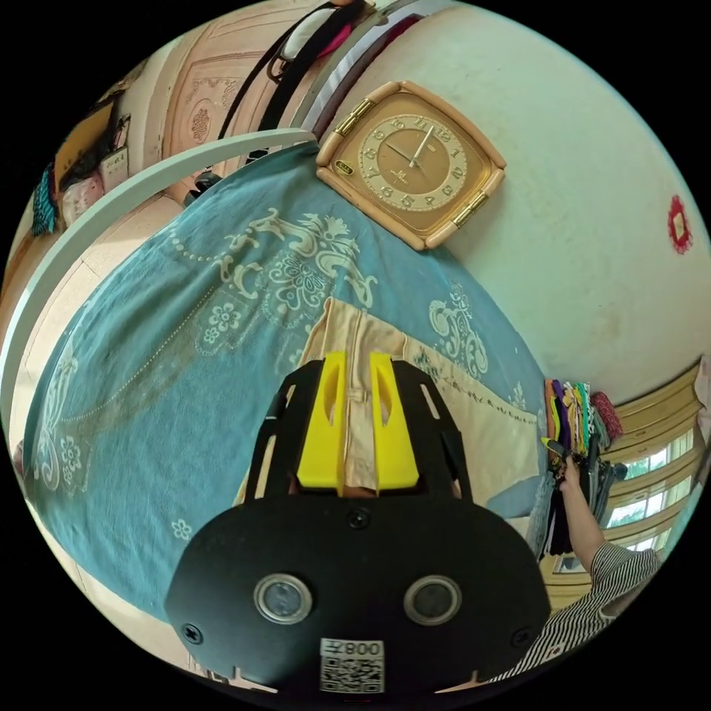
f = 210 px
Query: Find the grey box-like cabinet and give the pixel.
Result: This image doesn't seem to have a grey box-like cabinet in it.
Query: Tell me which of the surface at (x=240, y=244) and the beige patterned pants near (x=474, y=422) sits nearer to the lens. Tell me briefly.
Result: That would be the surface at (x=240, y=244).
